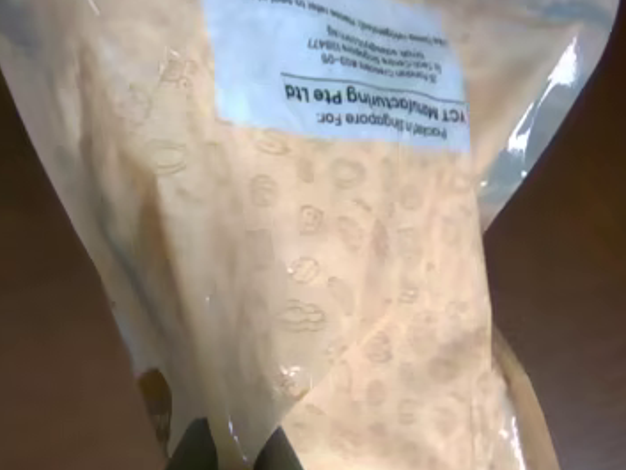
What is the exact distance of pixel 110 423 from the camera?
12.94 inches

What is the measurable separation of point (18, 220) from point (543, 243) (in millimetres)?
324

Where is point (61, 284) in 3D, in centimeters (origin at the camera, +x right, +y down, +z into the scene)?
(-15.6, 3.1, 33.8)

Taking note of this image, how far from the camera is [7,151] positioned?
0.348 metres

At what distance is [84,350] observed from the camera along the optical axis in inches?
13.14

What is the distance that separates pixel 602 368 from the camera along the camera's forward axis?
0.359 m

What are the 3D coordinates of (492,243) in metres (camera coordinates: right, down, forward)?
(0.107, 0.005, 0.365)

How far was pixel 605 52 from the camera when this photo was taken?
391 millimetres

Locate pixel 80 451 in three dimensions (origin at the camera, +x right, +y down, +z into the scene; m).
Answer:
(-0.138, 0.128, 0.325)

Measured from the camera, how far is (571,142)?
1.245 feet

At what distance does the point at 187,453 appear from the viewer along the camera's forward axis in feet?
0.253

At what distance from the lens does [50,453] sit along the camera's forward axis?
12.71 inches

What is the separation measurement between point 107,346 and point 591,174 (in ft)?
1.032

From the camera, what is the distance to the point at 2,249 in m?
0.338

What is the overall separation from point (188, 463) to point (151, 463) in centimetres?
28.5

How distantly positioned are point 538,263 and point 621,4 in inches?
7.08
